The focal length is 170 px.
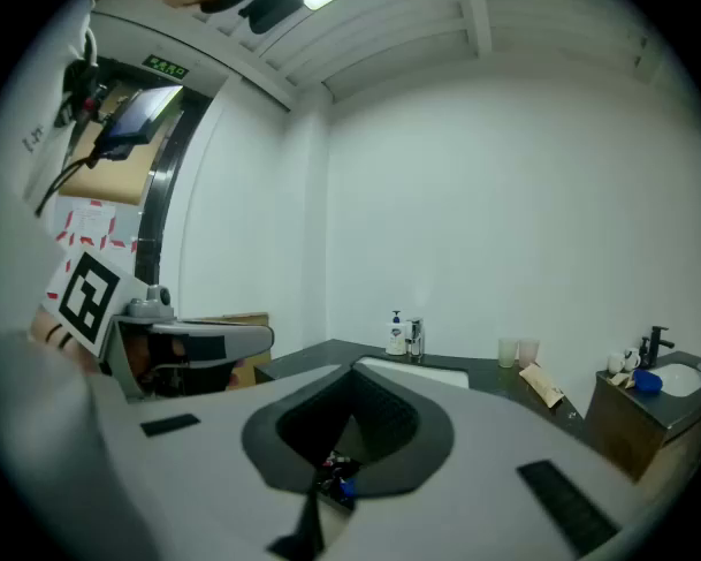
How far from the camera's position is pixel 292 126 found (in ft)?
3.468

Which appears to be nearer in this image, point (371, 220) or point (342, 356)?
point (342, 356)

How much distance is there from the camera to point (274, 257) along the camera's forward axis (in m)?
1.023

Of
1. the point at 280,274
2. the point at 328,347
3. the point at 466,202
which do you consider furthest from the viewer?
the point at 280,274

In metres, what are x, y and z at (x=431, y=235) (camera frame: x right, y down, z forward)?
(0.381, -0.213, 0.766)

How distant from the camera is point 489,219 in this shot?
62.2 centimetres

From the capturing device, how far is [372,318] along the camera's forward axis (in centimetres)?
91.0

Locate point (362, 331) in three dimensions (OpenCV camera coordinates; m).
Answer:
(0.064, 0.281, 0.937)

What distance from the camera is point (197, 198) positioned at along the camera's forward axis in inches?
27.61

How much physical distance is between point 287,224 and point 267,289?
432 mm

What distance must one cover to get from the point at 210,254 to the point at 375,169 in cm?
105.5

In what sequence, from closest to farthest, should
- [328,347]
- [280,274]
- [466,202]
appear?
[466,202]
[328,347]
[280,274]

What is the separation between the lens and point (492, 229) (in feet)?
2.026

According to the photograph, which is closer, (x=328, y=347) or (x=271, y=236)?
(x=328, y=347)

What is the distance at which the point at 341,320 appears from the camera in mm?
1012

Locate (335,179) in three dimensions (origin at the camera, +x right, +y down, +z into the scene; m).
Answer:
(-0.101, -0.689, 1.081)

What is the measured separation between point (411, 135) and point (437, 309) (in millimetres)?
982

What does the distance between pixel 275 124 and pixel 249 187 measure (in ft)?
2.134

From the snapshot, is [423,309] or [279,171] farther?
[279,171]

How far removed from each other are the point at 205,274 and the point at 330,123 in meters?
1.439

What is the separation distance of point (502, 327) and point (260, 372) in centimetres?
99.9

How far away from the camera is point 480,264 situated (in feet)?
2.118

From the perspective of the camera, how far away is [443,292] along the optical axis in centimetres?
72.8
